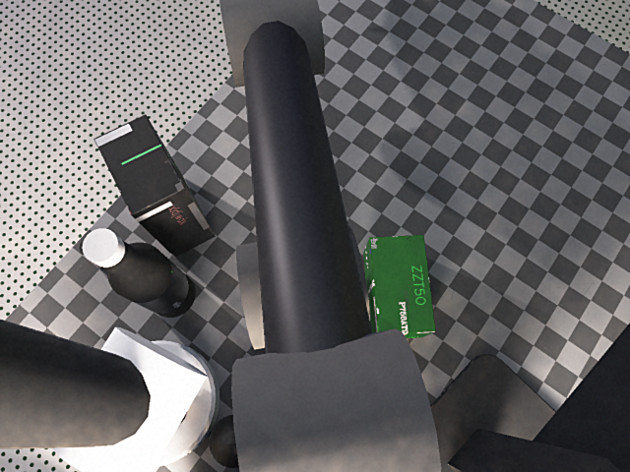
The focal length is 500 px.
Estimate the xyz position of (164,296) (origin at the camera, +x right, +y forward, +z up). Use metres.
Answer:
(-0.163, 0.539, -0.066)

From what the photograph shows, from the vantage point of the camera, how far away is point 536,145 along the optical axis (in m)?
0.71

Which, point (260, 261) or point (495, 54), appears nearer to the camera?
point (260, 261)

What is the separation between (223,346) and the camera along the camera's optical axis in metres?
0.62

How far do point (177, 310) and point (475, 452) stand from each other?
37.6cm

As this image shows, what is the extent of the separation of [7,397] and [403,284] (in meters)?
0.40

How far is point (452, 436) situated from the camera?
587mm

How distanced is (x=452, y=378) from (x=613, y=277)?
25.7 centimetres

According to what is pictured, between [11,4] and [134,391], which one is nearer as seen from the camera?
[134,391]

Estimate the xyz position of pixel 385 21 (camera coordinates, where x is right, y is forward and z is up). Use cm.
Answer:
(10.9, 77.3, 33.4)

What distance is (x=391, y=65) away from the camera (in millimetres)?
750

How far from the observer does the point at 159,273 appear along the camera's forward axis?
0.50 m

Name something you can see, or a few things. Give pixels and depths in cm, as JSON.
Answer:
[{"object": "bottle", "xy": [141, 273], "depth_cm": 48.0}, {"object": "box", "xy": [399, 285], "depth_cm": 57.6}]

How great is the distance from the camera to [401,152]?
2.318 feet

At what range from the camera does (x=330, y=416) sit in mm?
265

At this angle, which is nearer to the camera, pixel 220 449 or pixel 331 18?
pixel 220 449

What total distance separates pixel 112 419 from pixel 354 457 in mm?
236

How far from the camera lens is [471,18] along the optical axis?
77.6 cm
